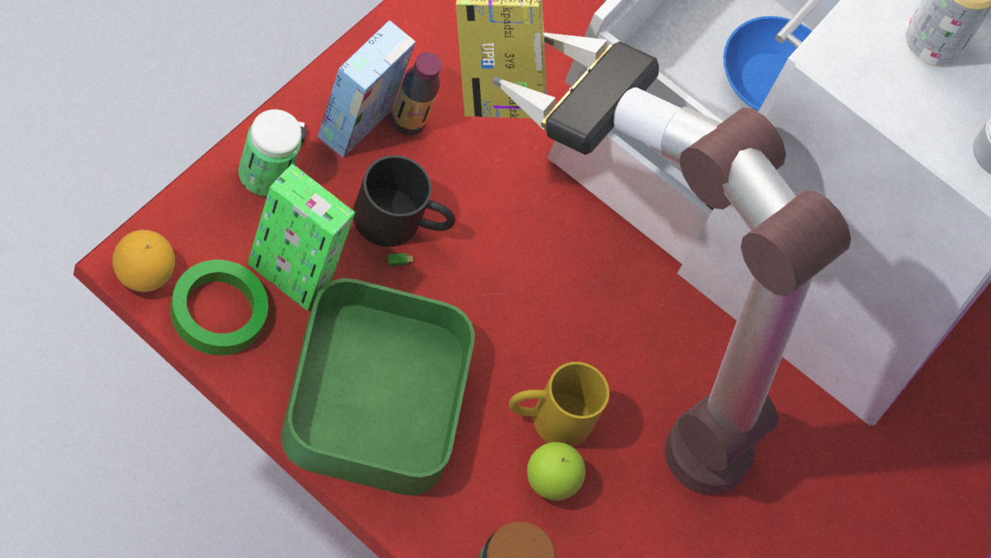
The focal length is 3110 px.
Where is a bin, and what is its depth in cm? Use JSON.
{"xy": [378, 387], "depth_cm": 347.5}
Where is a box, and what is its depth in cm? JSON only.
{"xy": [499, 53], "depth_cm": 333.3}
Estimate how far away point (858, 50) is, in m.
3.227
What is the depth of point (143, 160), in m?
4.411
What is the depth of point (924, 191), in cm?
320.8
